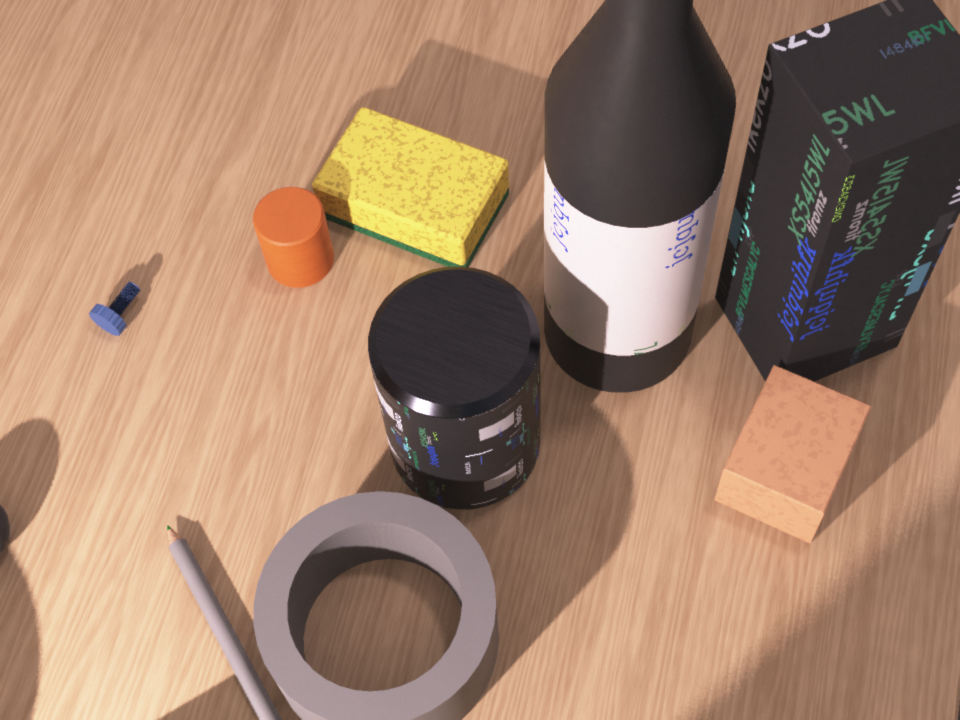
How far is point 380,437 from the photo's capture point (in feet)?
2.306

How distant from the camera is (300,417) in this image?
2.329 ft

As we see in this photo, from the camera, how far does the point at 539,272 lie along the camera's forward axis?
744mm

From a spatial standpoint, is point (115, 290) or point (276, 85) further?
point (276, 85)

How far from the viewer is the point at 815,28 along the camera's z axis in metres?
0.560

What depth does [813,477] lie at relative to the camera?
0.643m

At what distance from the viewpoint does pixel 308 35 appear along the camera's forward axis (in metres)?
0.826

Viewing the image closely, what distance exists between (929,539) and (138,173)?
0.458 metres

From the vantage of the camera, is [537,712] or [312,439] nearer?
[537,712]

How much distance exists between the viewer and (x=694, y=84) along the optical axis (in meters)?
0.527

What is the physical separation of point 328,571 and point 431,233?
0.182m

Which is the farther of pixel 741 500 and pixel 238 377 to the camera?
pixel 238 377

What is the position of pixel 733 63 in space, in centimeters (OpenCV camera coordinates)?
(14.4, -16.9, 80.4)

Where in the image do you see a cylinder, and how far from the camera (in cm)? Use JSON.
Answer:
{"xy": [294, 236], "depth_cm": 71.0}

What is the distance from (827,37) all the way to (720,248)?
0.660ft

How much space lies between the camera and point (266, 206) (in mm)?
719

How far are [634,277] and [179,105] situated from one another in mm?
326

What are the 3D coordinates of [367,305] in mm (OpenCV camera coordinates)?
(-59, -28, 739)
